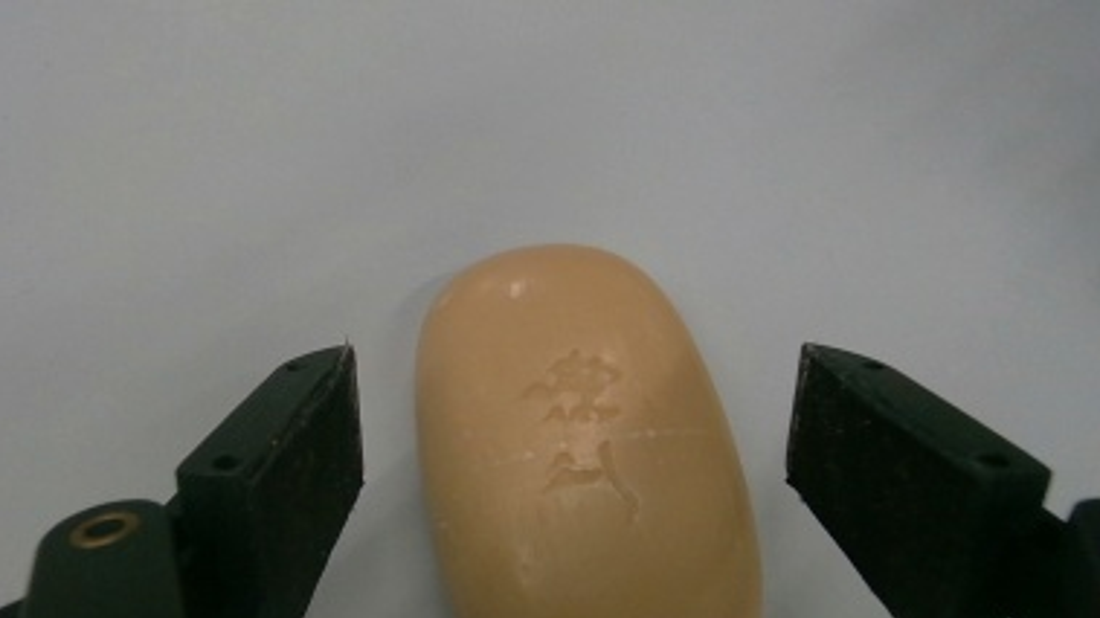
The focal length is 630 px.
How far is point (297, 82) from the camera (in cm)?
17.5
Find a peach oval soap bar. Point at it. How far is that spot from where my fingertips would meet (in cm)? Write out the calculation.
Where the fingertips would meet: at (568, 384), depth: about 11.2 cm
Peach oval soap bar: at (584, 485), depth: about 10.2 cm
Ahead = object depth - fingertip depth = 10.2 - 11.2 = -1.0 cm
Right of the fingertips: about 0.2 cm
Down from the fingertips: about 1.6 cm
Straight-line distance = sqrt(ahead^2 + right^2 + down^2) = sqrt((-1.0)^2 + 0.2^2 + 1.6^2) = 1.9 cm
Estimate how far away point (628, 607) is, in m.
0.10
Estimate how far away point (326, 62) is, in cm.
17.9
